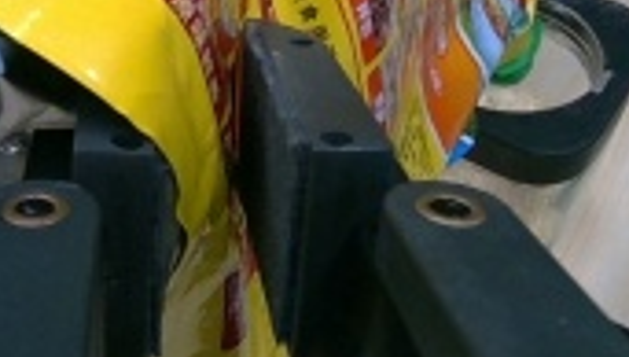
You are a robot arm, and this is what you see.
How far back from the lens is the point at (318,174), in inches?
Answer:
3.2 in
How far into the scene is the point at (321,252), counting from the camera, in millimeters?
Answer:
84 mm
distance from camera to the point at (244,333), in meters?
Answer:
0.115 m
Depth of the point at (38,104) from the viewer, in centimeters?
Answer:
8.8 cm
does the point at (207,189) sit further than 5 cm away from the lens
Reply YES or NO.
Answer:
YES
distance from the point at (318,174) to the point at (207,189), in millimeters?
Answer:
24 mm
